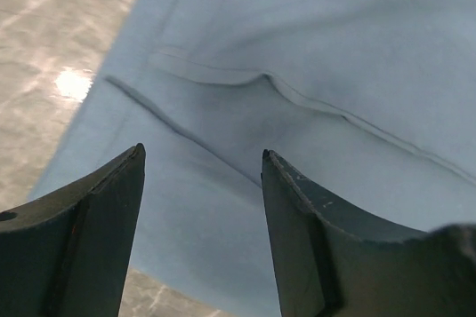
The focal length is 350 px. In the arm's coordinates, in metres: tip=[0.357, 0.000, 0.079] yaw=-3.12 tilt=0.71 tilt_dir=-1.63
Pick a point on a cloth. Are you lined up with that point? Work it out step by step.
Cloth: at (321, 32)
Going straight down, the gripper lands at: (200, 125)
Offset right in the image: about 0.071 m
Offset up in the image: about 0.057 m
Image right, in the arm's axes = (cos(yaw), sin(yaw)) = (cos(-3.12), sin(-3.12)) = (-1.000, -0.022)
Image up, in the arm's axes = (-sin(yaw), cos(yaw)) = (0.022, -1.000)
Move = offset right * image right + offset up * image up = 0.071 * (-1.000, -0.022) + 0.057 * (0.022, -1.000) = (-0.070, -0.059) m
Target = tip + move = (0.357, 0.000) + (-0.070, -0.059) = (0.287, -0.059) m
Distance to move = sqrt((-0.070)^2 + (-0.059)^2) = 0.092 m
Lined up (within 0.02 m)? 0.092 >= 0.02, so no
